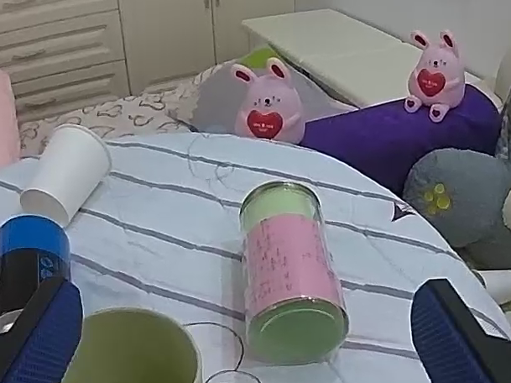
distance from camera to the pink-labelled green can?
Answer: 30.9 cm
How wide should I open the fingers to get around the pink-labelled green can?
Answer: 5.7 cm
